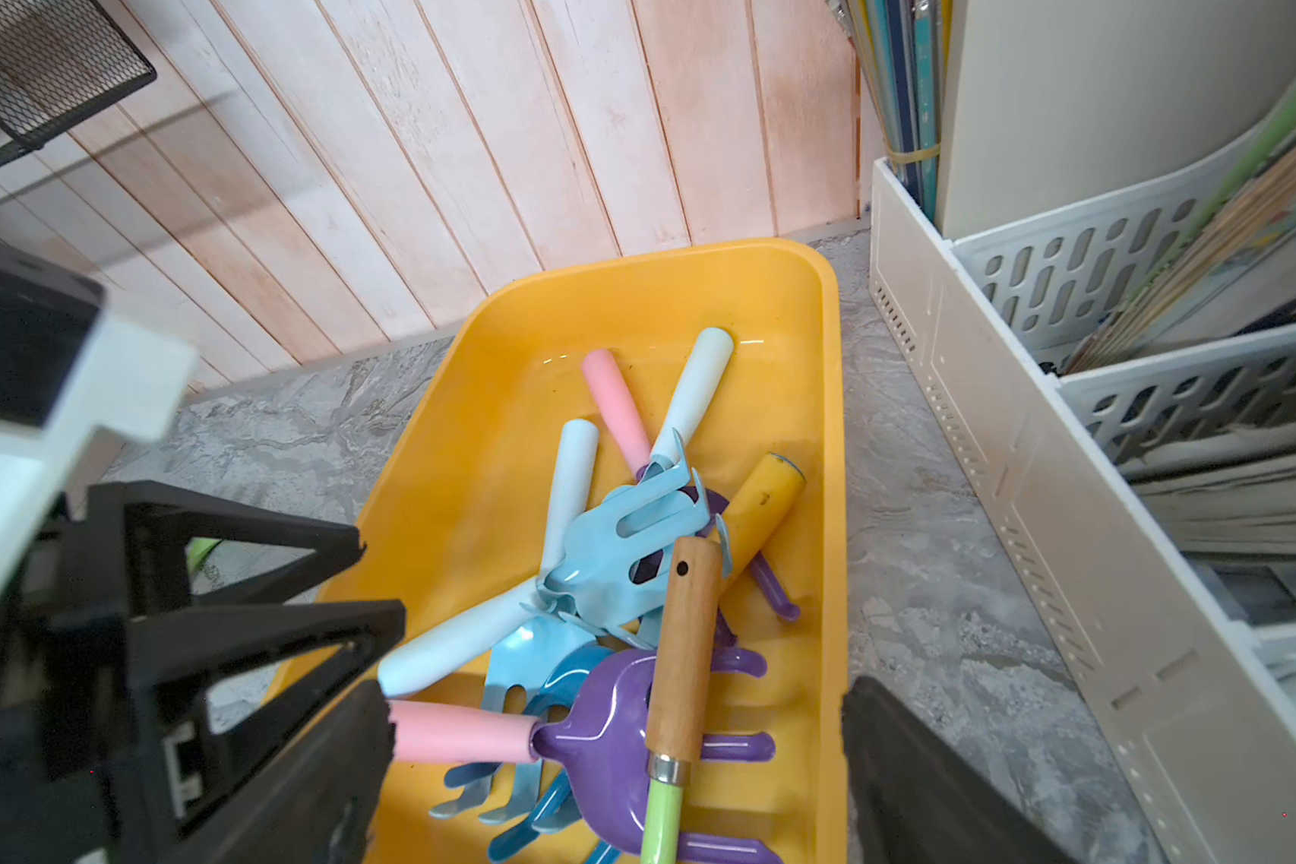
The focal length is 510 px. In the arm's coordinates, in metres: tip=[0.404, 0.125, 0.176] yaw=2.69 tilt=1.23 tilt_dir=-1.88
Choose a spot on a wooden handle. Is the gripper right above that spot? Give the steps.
Wooden handle: at (687, 635)
Spot straight below the gripper: (763, 821)
Error right in the picture ≈ -0.015 m
Error up in the picture ≈ 0.054 m
Picture right, in the arm's axes = (cos(yaw), sin(yaw)) = (cos(2.69), sin(2.69)) = (-0.900, 0.436)
Picture up, in the arm's axes = (-sin(yaw), cos(yaw)) = (-0.436, -0.900)
Move = error right × picture right + error up × picture up = -0.015 × (-0.900, 0.436) + 0.054 × (-0.436, -0.900) = (-0.010, -0.055) m
Target = tip + move = (0.404, 0.125) + (-0.010, -0.055) = (0.394, 0.070) m
Distance to move = √((-0.010)² + (-0.055)²) = 0.056 m
Lined up (within 0.02 m)? 0.056 ≥ 0.02, so no
